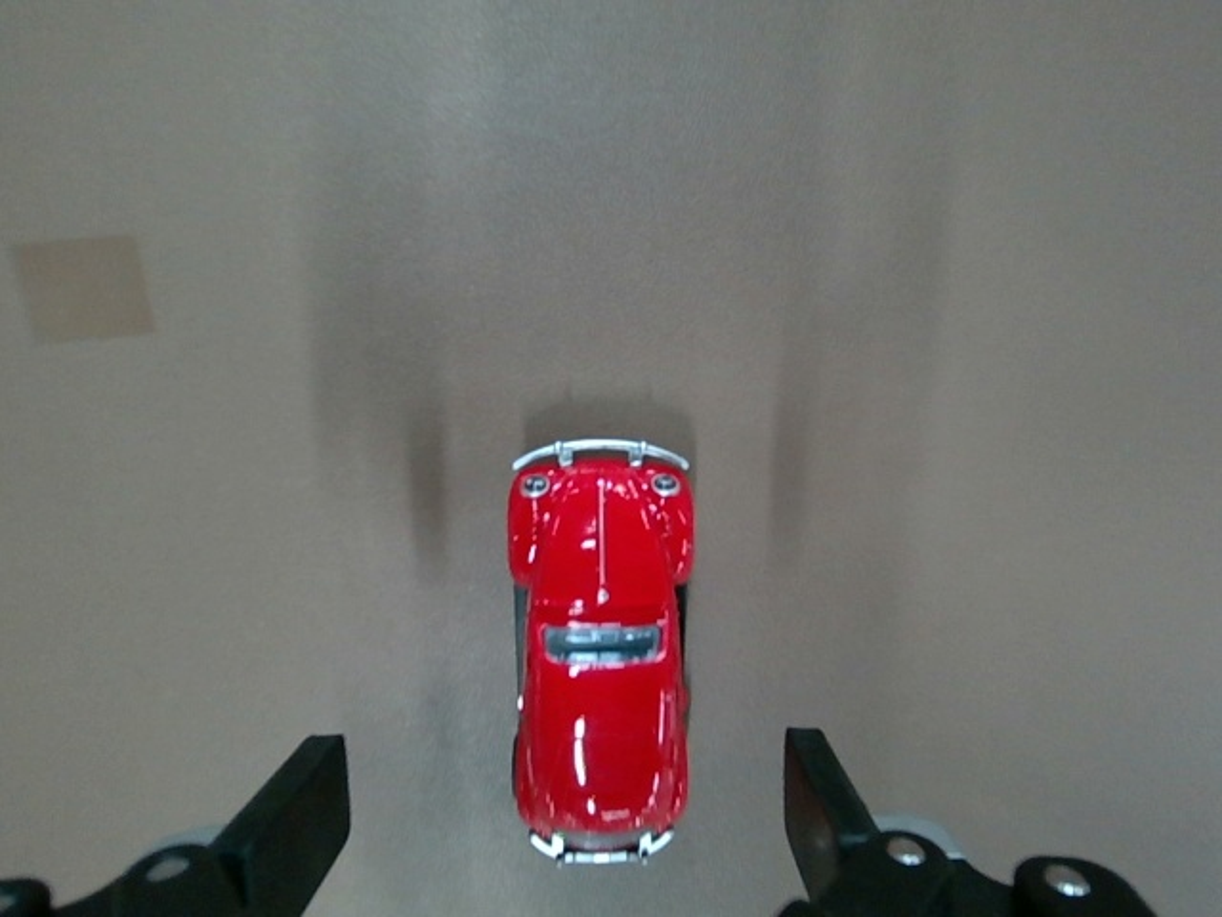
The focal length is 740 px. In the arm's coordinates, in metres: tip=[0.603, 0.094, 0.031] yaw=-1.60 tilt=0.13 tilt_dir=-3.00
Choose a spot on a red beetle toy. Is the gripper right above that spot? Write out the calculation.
Red beetle toy: pixel (598, 658)
Spot straight below the gripper: (571, 737)
Gap right in the image: about 0.006 m
Gap up in the image: about 0.019 m
Image right, in the arm's axes = (cos(yaw), sin(yaw)) = (cos(-1.60), sin(-1.60)) = (-0.029, -1.000)
Image up, in the arm's axes = (-sin(yaw), cos(yaw)) = (1.000, -0.029)
Move = gap right * image right + gap up * image up = 0.006 * (-0.029, -1.000) + 0.019 * (1.000, -0.029) = (0.019, -0.007) m
Target = tip + move = (0.603, 0.094) + (0.019, -0.007) = (0.622, 0.087) m
Distance to move = sqrt(0.019^2 + (-0.007)^2) = 0.02025 m
Lined up (within 0.02 m)? 0.02025 >= 0.02, so no
